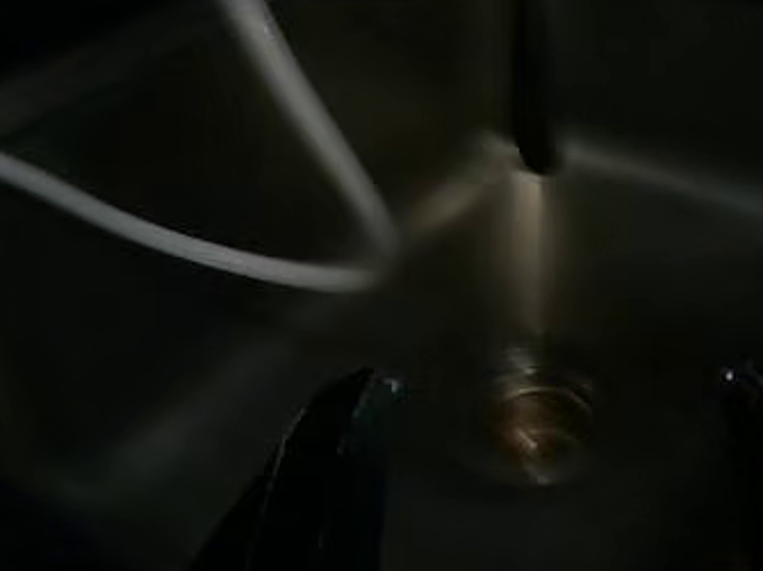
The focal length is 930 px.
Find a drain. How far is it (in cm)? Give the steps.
Position in the image: (540, 394)
Edges: (493, 417), (593, 417)
Span in the image = 593 - 493 = 100 px
Physical span: about 5.8 cm
Distance = focal length * physical span / span in the image = 930 * 5.8 / 100 = 53.9 cm
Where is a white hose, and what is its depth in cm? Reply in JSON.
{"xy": [23, 178], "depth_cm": 39.3}
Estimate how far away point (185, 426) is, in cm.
49.4
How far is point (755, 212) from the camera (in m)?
0.621
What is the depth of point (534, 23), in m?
0.637
